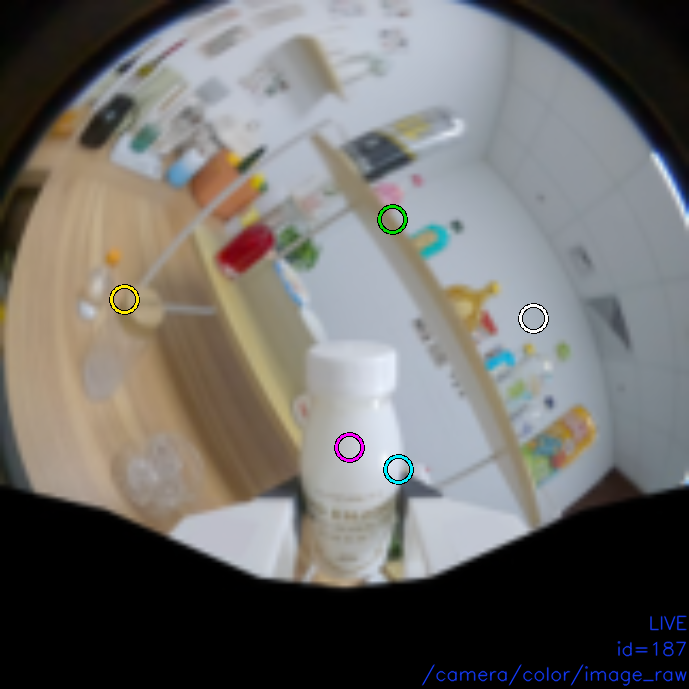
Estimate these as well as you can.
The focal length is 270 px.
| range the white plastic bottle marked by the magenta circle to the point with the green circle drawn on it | 174 mm |
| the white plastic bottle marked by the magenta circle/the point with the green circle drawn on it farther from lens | the point with the green circle drawn on it |
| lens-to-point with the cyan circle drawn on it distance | 102 mm |
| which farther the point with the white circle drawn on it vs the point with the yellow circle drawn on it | the point with the white circle drawn on it |
